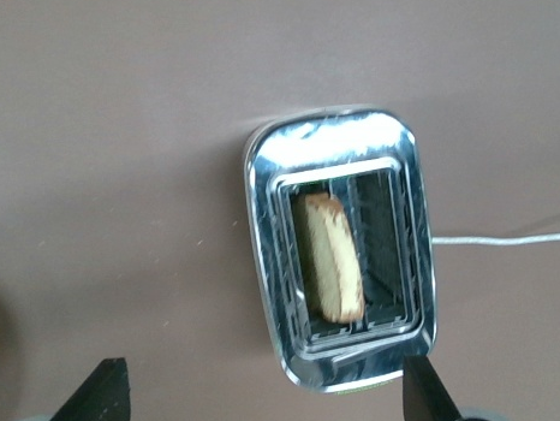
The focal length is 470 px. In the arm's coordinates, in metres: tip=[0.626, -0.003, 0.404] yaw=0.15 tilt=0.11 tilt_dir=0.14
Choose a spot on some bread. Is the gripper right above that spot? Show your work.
Bread: pixel (325, 241)
Where the gripper would land: (252, 235)
Gap right in the image ~ 0.056 m
Gap up in the image ~ -0.001 m
Image right, in the arm's axes = (cos(yaw), sin(yaw)) = (cos(0.15), sin(0.15)) = (0.989, 0.149)
Image up, in the arm's axes = (-sin(yaw), cos(yaw)) = (-0.149, 0.989)
Move = gap right * image right + gap up * image up = 0.056 * (0.989, 0.149) + (-0.001) * (-0.149, 0.989) = (0.056, 0.007) m
Goal = tip + move = (0.626, -0.003) + (0.056, 0.007) = (0.682, 0.004) m
Length of the move = sqrt(0.056**2 + 0.007**2) = 0.056 m
Lined up (within 0.02 m)? 0.056 >= 0.02, so no
